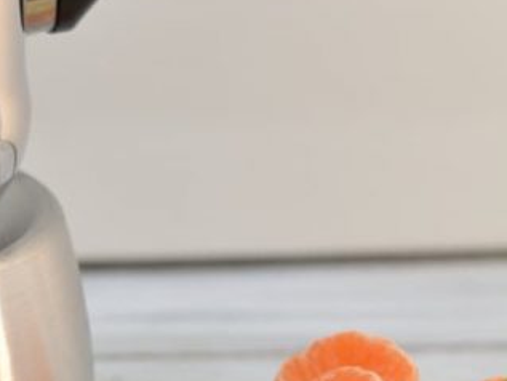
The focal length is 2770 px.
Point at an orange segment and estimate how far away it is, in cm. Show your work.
Location: (349, 357)
Edges: (280, 367), (413, 362)
Apparent span = √((413 − 280)² + (367 − 362)²) = 133 px
Actual span ≈ 3.7 cm
Distance from the camera = focal length × actual span ÷ apparent span = 2770 × 3.7 ÷ 133 = 77.1 cm
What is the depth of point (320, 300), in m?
0.989
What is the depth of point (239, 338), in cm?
93.1
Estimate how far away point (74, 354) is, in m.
0.739
